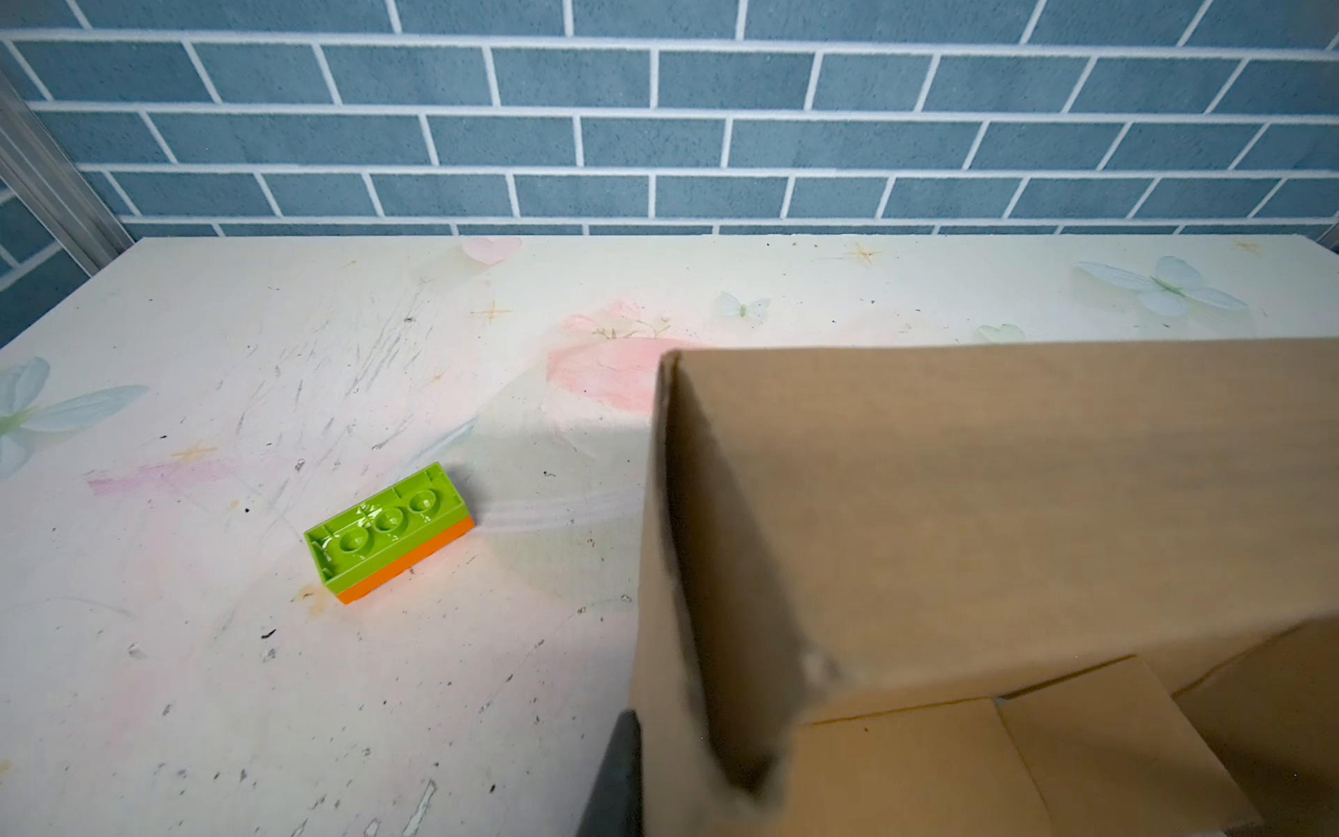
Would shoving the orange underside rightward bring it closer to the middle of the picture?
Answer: yes
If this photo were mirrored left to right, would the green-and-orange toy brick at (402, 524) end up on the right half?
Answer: yes
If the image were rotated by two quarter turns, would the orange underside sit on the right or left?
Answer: right
